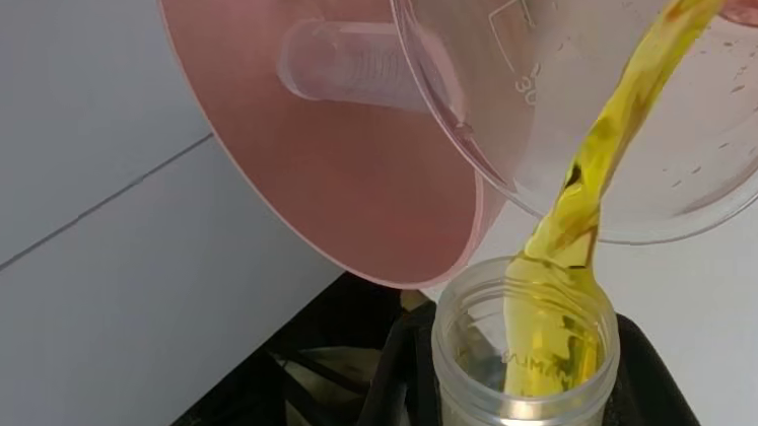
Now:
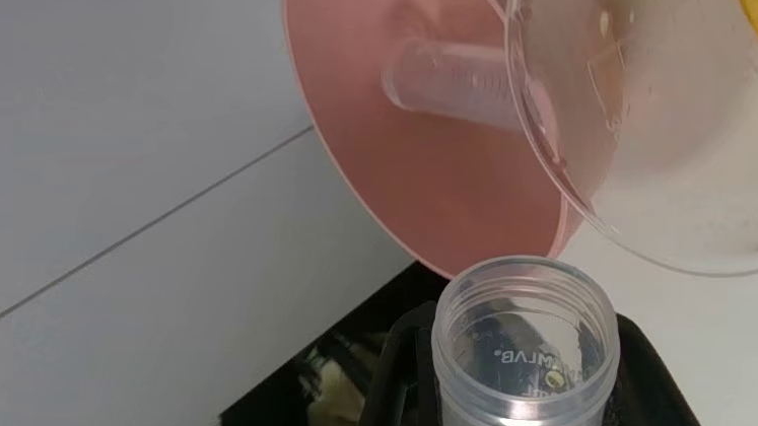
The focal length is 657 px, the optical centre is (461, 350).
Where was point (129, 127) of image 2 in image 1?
[1, 136]
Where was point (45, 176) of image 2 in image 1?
out of view
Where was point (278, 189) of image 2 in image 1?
[189, 199]
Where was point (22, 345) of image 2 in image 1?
out of view
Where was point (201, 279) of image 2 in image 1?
[111, 301]
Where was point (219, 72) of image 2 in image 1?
[104, 72]
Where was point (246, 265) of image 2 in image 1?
[161, 283]
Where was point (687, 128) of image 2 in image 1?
[606, 101]
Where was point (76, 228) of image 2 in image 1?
out of view
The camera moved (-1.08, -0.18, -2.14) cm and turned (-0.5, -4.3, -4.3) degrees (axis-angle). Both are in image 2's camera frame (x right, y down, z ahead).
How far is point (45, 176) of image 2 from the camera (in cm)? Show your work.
In image 1: out of view, so can't triangulate
Estimated depth ≈ 32.2 cm
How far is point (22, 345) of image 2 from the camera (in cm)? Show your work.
In image 1: out of view, so can't triangulate
Estimated depth ≈ 40.5 cm
